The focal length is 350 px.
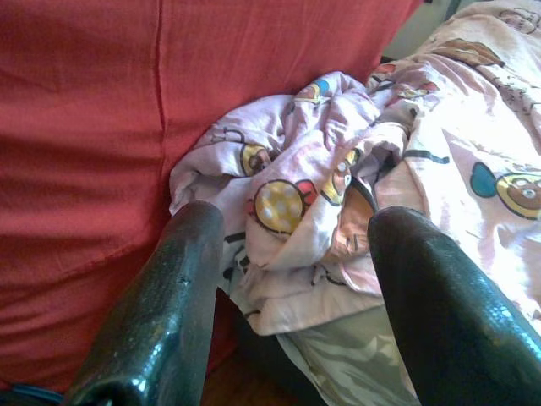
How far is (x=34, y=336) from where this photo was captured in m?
0.423

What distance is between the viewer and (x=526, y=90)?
0.728 m

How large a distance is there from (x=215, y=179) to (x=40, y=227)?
0.218 meters

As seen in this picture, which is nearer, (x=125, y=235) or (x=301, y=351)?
(x=125, y=235)

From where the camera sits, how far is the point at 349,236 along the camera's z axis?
16.00 inches

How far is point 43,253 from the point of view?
1.151ft

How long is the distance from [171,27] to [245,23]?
0.103 meters

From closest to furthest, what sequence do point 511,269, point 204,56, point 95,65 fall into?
point 95,65, point 204,56, point 511,269

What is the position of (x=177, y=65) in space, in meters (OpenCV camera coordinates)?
(-0.093, -0.133, 0.336)

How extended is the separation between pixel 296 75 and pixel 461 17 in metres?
0.931

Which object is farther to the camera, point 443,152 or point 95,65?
point 443,152

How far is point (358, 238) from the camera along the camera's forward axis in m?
0.408

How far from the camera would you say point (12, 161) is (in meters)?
0.261

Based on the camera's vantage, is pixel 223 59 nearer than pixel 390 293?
No

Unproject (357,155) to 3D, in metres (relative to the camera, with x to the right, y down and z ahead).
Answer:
(0.100, -0.054, 0.403)

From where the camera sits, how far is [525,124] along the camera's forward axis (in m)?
0.671

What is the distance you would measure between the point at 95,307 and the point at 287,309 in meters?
0.266

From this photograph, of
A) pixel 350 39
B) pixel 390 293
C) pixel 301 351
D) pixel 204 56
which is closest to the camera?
pixel 390 293

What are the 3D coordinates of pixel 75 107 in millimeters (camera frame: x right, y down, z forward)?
(-158, -74, 273)

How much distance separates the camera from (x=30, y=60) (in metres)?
0.225

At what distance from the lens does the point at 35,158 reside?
0.274m

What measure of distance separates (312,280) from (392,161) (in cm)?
18.3

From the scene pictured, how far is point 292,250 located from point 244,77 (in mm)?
239
